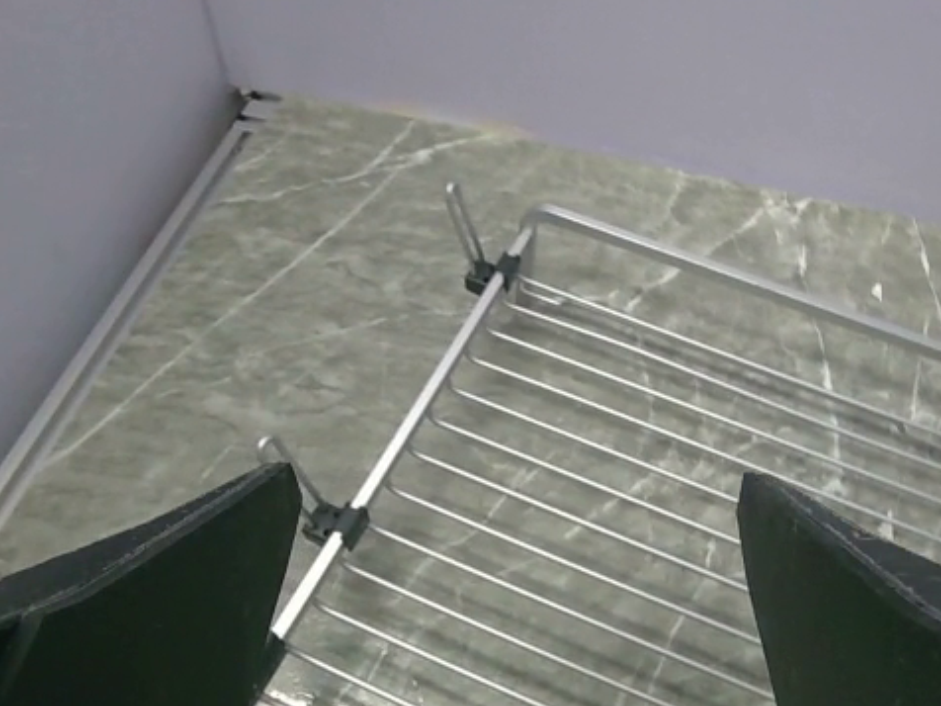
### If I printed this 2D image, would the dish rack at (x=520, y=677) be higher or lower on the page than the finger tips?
The dish rack at (x=520, y=677) is lower in the 2D image.

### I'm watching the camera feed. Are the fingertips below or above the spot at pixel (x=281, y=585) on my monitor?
The fingertips appear above the spot at pixel (x=281, y=585) in the picture.

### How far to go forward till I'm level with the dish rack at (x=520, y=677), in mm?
The dish rack at (x=520, y=677) is 62 mm ahead.

